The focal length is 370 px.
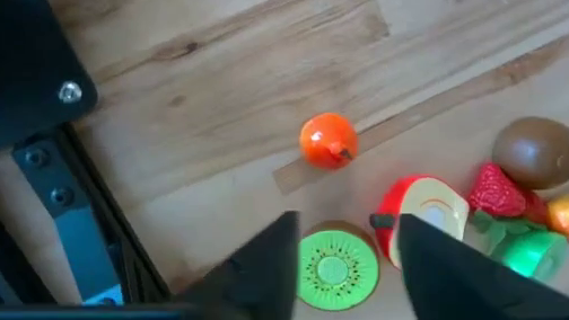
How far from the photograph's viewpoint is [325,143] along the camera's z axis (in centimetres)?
19.2

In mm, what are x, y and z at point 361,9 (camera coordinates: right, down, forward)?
(44, -86, 205)

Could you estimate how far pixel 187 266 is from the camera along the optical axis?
21.6 cm

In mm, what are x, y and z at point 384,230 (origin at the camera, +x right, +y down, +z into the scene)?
(55, 39, 197)

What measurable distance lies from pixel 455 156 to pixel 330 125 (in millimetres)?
94

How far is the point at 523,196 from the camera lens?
8.38 inches

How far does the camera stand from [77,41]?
7.45 inches

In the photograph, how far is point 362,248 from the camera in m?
0.19

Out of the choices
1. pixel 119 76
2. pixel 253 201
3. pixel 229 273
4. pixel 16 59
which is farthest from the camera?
pixel 253 201

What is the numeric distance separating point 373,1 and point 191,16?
10.0 centimetres

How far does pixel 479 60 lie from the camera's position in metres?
0.22

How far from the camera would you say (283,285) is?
3.07 inches

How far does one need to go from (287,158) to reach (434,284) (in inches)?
5.69

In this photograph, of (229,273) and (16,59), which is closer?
(229,273)

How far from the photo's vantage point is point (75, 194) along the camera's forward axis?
0.18 meters

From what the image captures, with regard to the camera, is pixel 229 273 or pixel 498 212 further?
pixel 498 212

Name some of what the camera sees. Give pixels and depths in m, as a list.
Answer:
- desk (234, 85): 0.203 m
- kiwi slice (336, 266): 0.193 m

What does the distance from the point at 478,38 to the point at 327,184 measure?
13.0 centimetres
